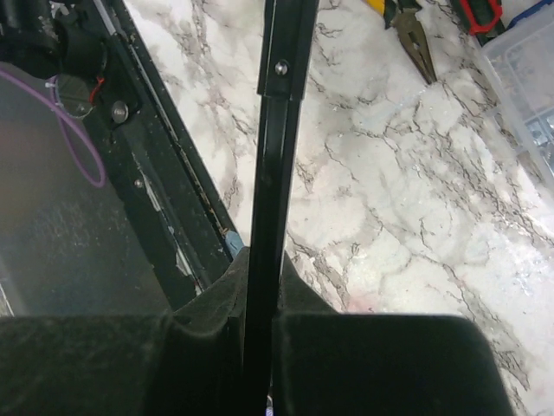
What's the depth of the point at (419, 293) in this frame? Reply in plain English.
Maybe 345 millimeters.
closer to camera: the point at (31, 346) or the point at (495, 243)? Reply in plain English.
Looks like the point at (31, 346).
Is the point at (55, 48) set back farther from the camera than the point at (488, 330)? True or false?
True.
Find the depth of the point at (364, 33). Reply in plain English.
The camera is 334 millimeters from the point at (364, 33).
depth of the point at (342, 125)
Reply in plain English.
355 millimeters from the camera.
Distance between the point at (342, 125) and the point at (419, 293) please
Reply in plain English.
190 millimeters or so.
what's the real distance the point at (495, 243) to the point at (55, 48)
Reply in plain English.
Approximately 513 millimeters.
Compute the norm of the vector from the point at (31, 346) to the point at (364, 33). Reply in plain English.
I get 371 millimeters.
